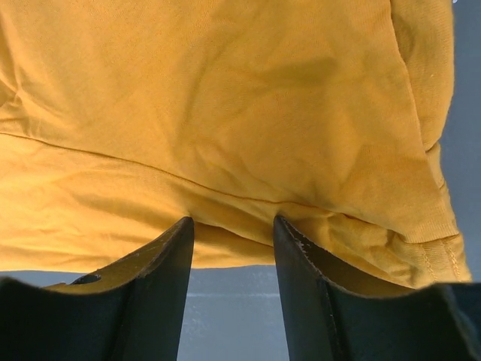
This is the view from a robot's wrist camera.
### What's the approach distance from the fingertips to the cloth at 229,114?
Roughly 0.8 in.

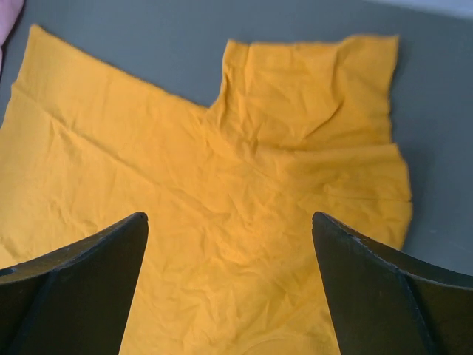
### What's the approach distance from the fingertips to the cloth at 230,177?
Roughly 4.1 in.

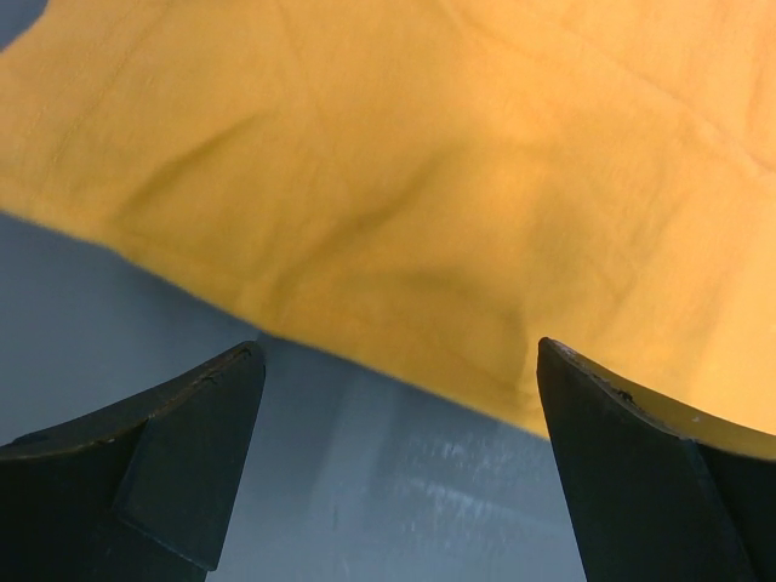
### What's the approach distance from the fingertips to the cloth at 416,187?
Roughly 1.7 in.

